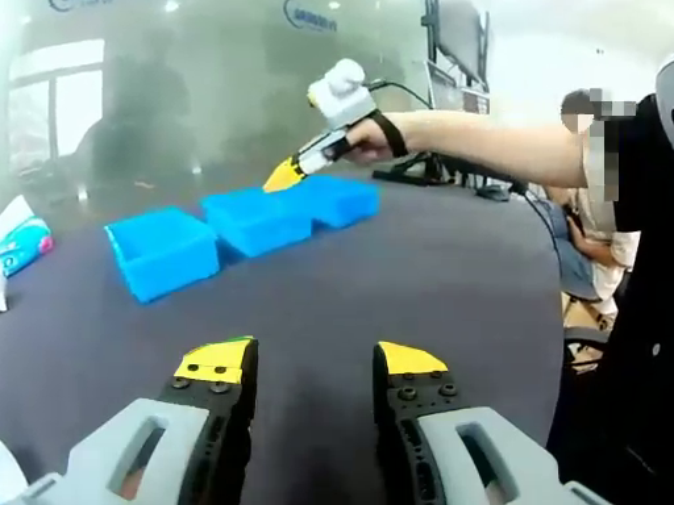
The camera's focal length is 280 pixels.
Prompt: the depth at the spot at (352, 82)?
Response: That's 11 in.

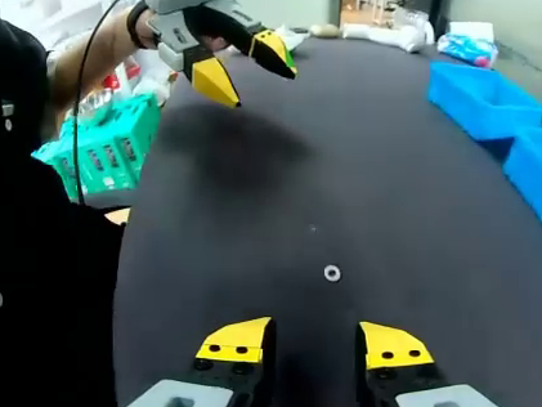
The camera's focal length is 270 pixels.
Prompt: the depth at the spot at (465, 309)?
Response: That's 5 in.

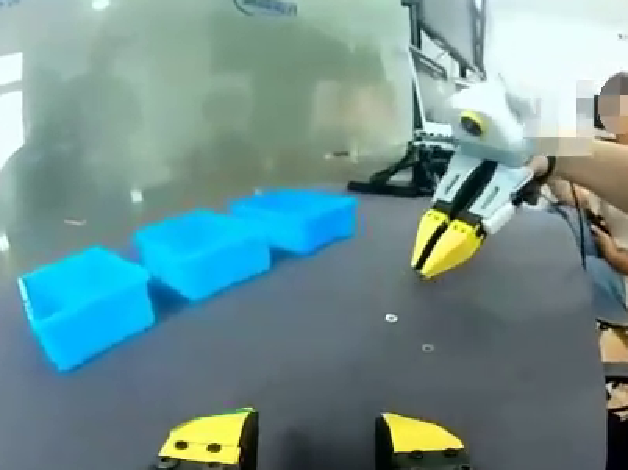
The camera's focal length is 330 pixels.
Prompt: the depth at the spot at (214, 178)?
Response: That's 28 in.

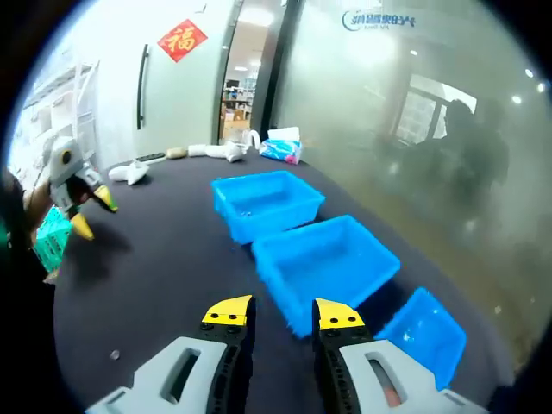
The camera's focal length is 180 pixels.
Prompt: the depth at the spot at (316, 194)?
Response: That's 12 in.

